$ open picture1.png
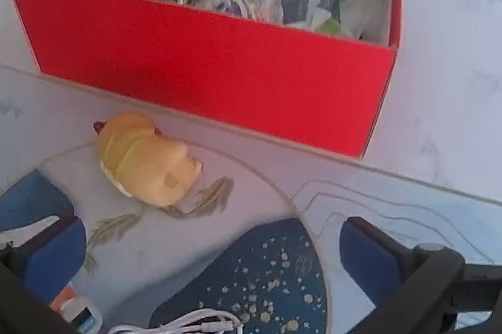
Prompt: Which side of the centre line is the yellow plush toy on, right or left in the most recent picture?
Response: left

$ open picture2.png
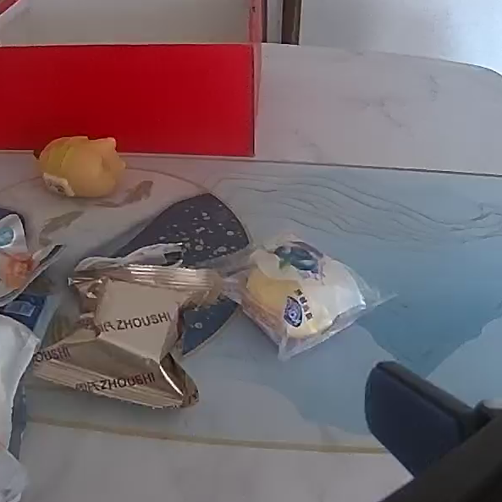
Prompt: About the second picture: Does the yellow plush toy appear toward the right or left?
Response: left

